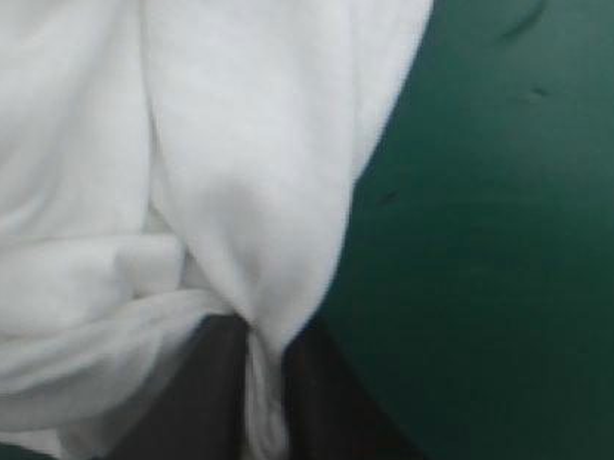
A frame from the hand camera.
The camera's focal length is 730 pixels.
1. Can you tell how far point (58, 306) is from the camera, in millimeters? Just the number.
111
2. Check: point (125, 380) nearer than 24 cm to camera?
yes
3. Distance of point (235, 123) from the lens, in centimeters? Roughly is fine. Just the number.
10
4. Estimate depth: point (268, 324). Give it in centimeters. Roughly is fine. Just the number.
11
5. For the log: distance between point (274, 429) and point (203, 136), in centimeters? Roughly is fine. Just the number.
4
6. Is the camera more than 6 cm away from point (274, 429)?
yes
